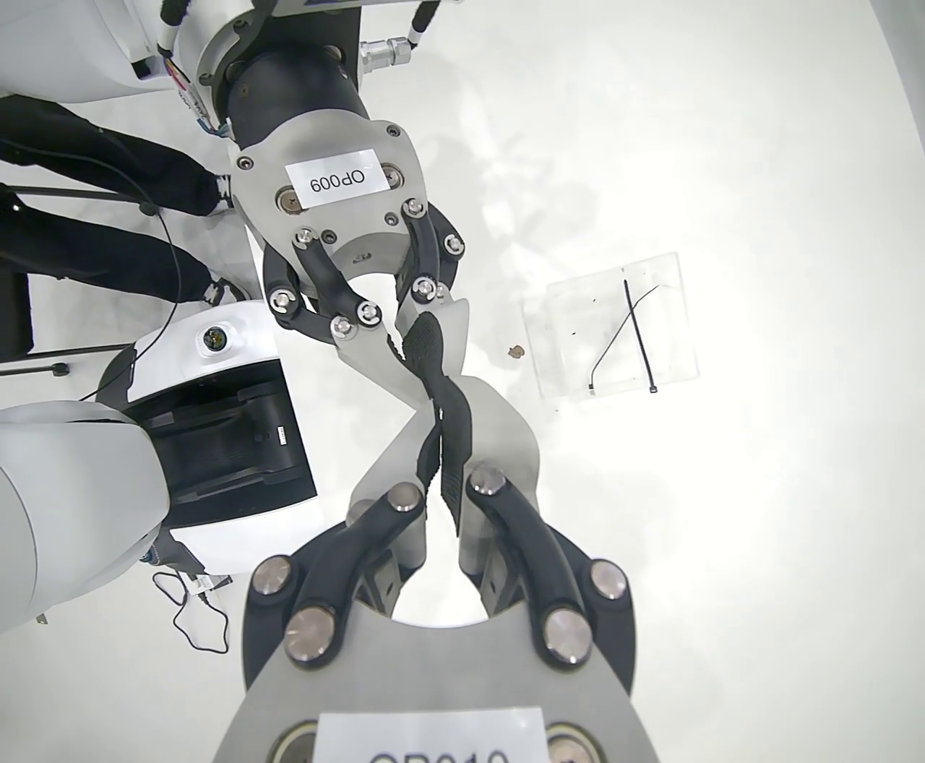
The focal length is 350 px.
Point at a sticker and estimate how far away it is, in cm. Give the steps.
Position in the image: (345, 175)
Edges: (294, 187), (381, 167)
Size in the image = √((381 − 294)² + (187 − 167)²) = 89 px
Real size ≈ 3.5 cm
Depth = focal length × real size ÷ size in the image = 350 × 3.5 ÷ 89 = 13.8 cm
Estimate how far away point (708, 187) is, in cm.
27.0
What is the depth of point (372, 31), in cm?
31.2
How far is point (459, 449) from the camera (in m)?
0.10
